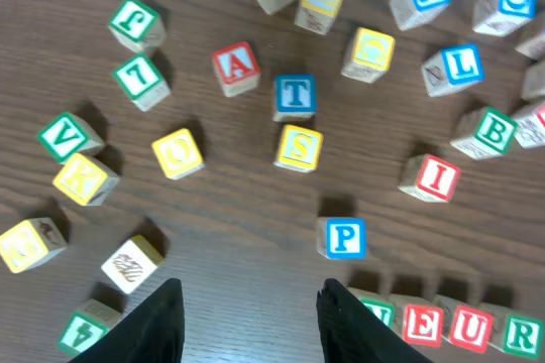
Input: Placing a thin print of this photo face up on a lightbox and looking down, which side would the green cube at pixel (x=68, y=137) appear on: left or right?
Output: left
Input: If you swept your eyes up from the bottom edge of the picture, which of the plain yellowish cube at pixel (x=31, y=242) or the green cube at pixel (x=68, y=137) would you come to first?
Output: the plain yellowish cube
